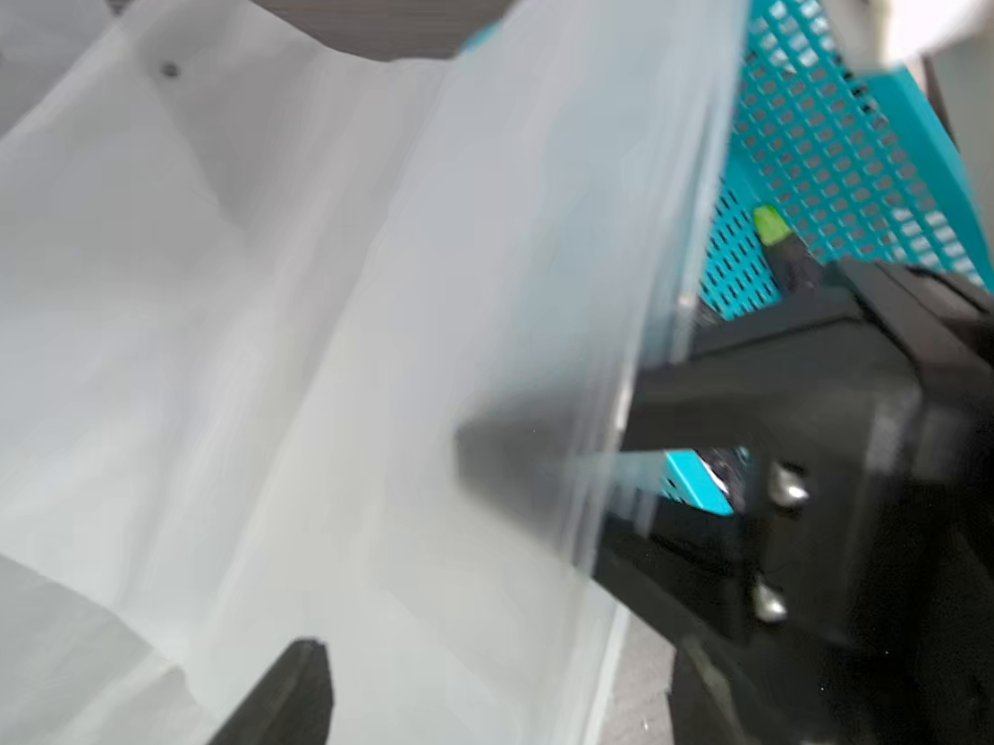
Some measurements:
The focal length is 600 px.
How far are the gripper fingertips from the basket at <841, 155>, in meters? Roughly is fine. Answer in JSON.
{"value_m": 0.38}
